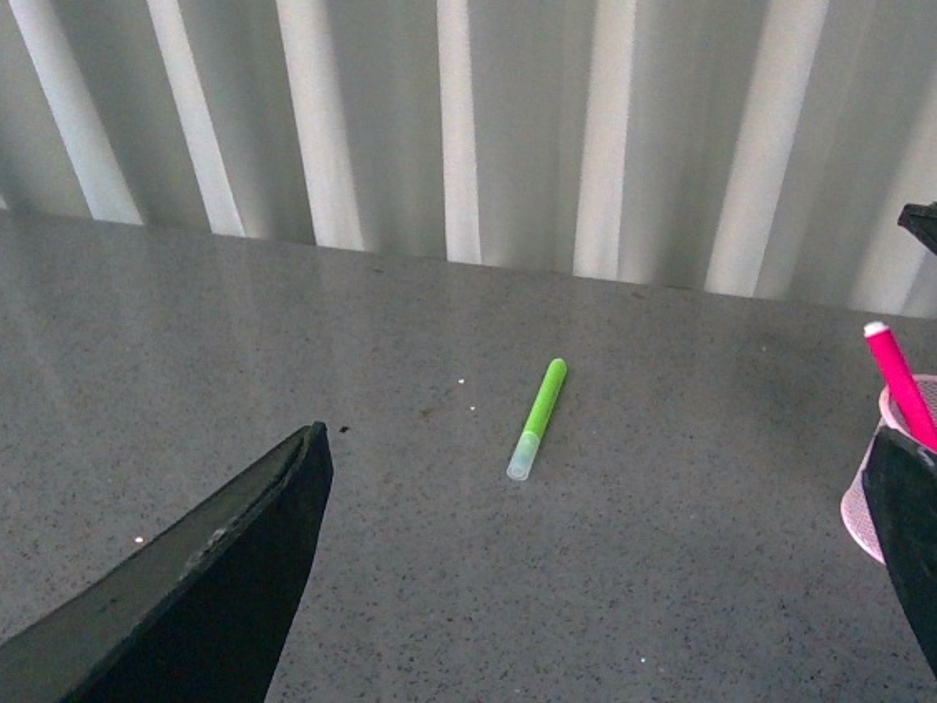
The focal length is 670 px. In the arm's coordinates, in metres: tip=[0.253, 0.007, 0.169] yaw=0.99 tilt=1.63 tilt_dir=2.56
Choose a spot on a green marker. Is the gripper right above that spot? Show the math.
Green marker: pixel (525, 449)
Going straight down, the gripper lands: below the image
Error right in the image: about -0.006 m
Error up in the image: about 0.304 m
Image right, in the arm's axes = (cos(yaw), sin(yaw)) = (cos(0.99), sin(0.99)) = (0.549, 0.836)
Image up, in the arm's axes = (-sin(yaw), cos(yaw)) = (-0.836, 0.549)
Move = error right * image right + error up * image up = -0.006 * (0.549, 0.836) + 0.304 * (-0.836, 0.549) = (-0.257, 0.162) m
Goal = tip + move = (0.253, 0.007) + (-0.257, 0.162) = (-0.004, 0.169) m
Distance to move = sqrt((-0.257)^2 + 0.162^2) = 0.304 m
Lined up (within 0.02 m)? 0.304 >= 0.02, so no
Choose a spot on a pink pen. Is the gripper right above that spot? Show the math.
Pink pen: pixel (884, 346)
Going straight down, the gripper lands: below the image
Error right in the image: about 0.180 m
Error up in the image: about 0.218 m
Image right, in the arm's axes = (cos(yaw), sin(yaw)) = (cos(0.99), sin(0.99)) = (0.549, 0.836)
Image up, in the arm's axes = (-sin(yaw), cos(yaw)) = (-0.836, 0.549)
Move = error right * image right + error up * image up = 0.180 * (0.549, 0.836) + 0.218 * (-0.836, 0.549) = (-0.083, 0.270) m
Goal = tip + move = (0.253, 0.007) + (-0.083, 0.270) = (0.170, 0.277) m
Distance to move = sqrt((-0.083)^2 + 0.270^2) = 0.282 m
Lined up (within 0.02 m)? 0.282 >= 0.02, so no
